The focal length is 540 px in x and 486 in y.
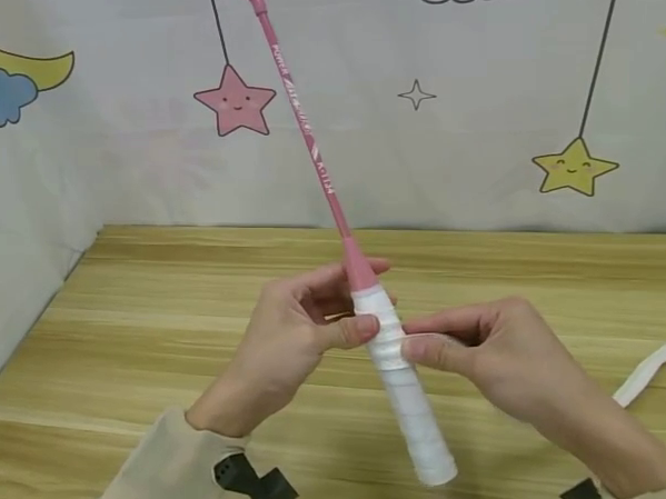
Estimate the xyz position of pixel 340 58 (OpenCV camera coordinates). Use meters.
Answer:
(0.006, -0.228, 0.584)

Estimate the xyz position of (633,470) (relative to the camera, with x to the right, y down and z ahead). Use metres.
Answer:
(0.170, 0.141, 0.331)

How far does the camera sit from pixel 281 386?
36.8 cm

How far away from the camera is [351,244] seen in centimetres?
39.2

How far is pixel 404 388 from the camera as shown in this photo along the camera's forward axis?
1.275 ft

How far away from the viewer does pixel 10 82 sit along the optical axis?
2.064 ft

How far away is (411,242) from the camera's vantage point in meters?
0.724

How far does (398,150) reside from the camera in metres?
0.666

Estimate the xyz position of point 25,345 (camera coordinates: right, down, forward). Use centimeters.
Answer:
(-37.6, 13.0, 63.4)

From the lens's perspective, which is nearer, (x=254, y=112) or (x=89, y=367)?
(x=89, y=367)

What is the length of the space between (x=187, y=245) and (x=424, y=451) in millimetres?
496

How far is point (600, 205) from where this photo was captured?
696 millimetres

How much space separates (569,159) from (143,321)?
55.2cm

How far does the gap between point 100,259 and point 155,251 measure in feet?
0.264

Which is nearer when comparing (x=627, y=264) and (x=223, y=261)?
(x=627, y=264)

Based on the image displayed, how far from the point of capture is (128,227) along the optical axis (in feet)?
2.613

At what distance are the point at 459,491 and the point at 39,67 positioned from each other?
686mm

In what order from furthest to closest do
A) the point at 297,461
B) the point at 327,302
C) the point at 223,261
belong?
the point at 223,261, the point at 297,461, the point at 327,302

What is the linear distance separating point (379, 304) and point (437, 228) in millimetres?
390

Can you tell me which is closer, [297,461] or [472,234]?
[297,461]

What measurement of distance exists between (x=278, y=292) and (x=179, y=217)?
451mm

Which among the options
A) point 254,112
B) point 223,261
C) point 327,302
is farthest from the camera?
point 223,261

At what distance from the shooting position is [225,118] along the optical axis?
674 millimetres
